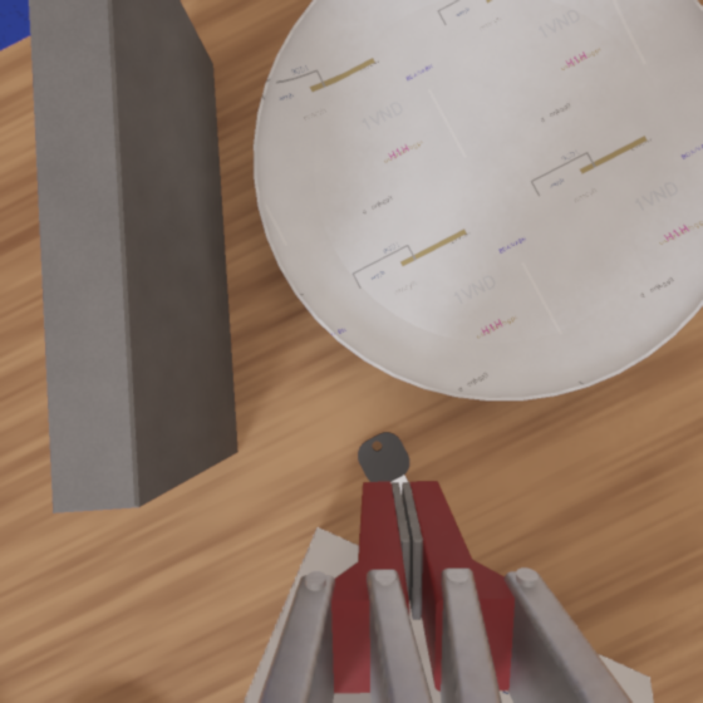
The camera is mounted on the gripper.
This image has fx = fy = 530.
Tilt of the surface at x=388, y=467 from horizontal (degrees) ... 0
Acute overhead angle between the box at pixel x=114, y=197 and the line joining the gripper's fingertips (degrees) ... 87
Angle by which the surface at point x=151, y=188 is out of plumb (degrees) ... 0
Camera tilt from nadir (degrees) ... 4
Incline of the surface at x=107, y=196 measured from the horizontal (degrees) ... 0
